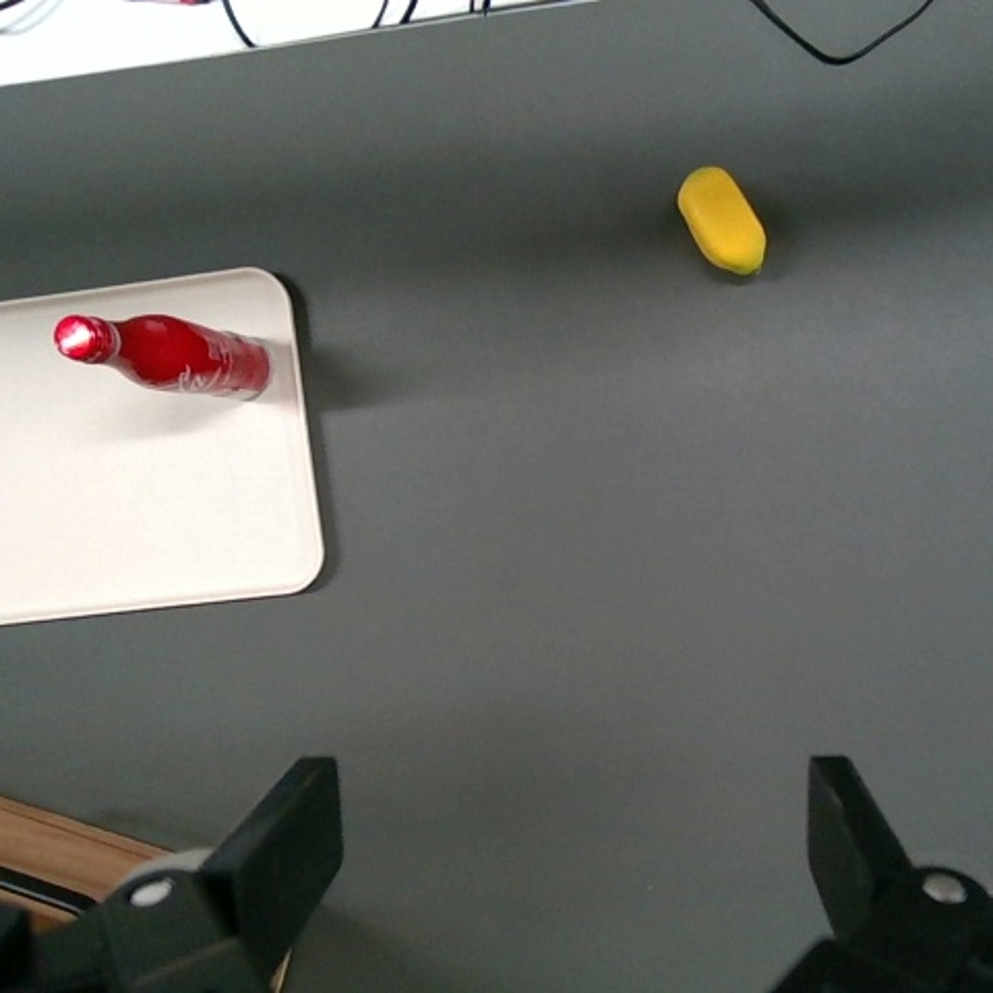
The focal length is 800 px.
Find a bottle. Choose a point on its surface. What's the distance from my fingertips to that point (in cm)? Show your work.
Where the fingertips would meet: pixel (566, 771), depth ≈ 15.5 cm
Bottle: pixel (162, 352), depth ≈ 52.3 cm
Ahead = object depth − fingertip depth = 52.3 − 15.5 = 36.8 cm
Right of the fingertips ≈ -29.0 cm
Down from the fingertips ≈ -14.9 cm
Total distance = √(ahead² + right² + down²) = √(36.8² + (-29.0)² + (-14.9)²) = 49.2 cm
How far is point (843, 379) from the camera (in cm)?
62.6
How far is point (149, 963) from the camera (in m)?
0.085
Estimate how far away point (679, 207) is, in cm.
60.1
